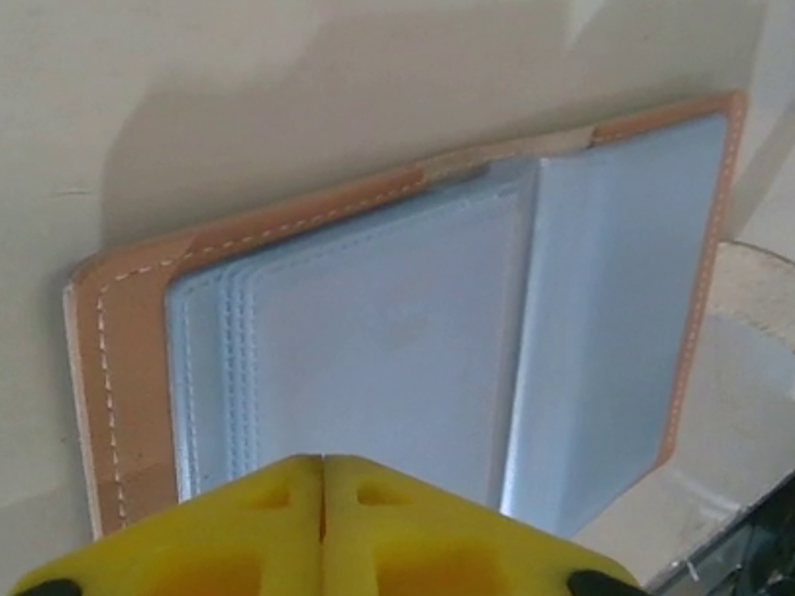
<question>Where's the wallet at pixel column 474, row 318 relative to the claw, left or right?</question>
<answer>right</answer>
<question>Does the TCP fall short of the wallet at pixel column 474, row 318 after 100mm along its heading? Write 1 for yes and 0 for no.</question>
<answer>0</answer>
